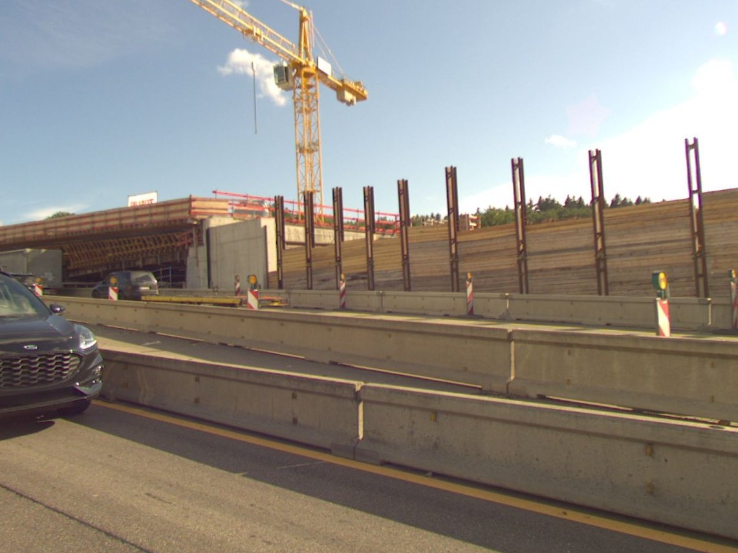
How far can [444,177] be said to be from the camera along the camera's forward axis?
2818 cm

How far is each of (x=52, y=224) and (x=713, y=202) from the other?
44.8 m

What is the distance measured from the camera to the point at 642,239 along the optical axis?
2338cm

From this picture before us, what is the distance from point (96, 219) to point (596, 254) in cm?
3474

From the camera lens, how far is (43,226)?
49531mm

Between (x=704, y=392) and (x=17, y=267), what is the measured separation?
42.7 metres

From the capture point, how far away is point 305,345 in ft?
37.6

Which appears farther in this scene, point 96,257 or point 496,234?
point 96,257

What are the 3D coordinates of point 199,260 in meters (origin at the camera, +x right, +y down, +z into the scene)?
(-10.50, -0.95, 39.26)

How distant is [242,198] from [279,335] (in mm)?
30780

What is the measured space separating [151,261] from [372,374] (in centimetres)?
3830

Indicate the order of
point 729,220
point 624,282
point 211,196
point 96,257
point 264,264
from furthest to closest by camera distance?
point 96,257 > point 211,196 > point 264,264 > point 624,282 > point 729,220

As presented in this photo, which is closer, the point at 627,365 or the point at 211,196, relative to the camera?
the point at 627,365

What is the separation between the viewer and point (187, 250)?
131ft

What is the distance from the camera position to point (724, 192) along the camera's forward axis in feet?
71.9

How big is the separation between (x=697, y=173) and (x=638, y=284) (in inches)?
162

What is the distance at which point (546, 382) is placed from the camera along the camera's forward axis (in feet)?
25.5

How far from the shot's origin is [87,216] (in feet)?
150

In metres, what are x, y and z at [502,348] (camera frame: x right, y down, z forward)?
(1.67, 0.88, 8.21)

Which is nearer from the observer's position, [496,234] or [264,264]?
[496,234]

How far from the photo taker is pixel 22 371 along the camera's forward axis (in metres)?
6.34

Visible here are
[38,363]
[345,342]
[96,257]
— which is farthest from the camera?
[96,257]

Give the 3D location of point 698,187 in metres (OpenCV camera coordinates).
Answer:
(10.99, -2.92, 22.30)
